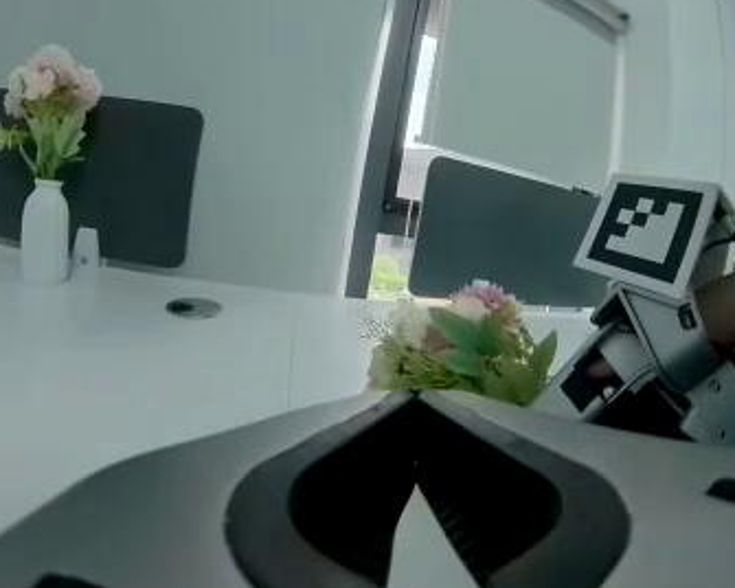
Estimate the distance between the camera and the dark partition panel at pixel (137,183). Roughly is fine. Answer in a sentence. The dark partition panel at pixel (137,183) lies at roughly 413 mm from the camera.
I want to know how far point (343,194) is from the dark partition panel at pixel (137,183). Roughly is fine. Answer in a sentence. The distance from point (343,194) to the dark partition panel at pixel (137,183) is 374 mm.
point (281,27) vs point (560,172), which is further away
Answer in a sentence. Looking at point (281,27) and point (560,172), the one further back is point (560,172).
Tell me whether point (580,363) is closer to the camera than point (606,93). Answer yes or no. yes
